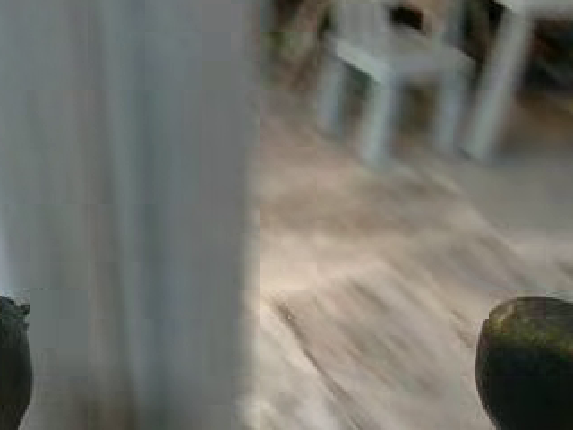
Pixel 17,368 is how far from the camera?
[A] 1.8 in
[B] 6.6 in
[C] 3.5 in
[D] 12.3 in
C

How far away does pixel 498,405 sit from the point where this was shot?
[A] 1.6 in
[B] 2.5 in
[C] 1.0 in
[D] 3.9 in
D

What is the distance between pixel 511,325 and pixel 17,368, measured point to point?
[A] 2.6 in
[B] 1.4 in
A

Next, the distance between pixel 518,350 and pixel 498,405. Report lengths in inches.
0.3 in

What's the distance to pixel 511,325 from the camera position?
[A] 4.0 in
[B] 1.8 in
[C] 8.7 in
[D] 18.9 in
A

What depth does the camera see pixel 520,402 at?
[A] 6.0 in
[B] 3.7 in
B

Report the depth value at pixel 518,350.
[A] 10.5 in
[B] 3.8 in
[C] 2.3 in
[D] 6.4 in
B

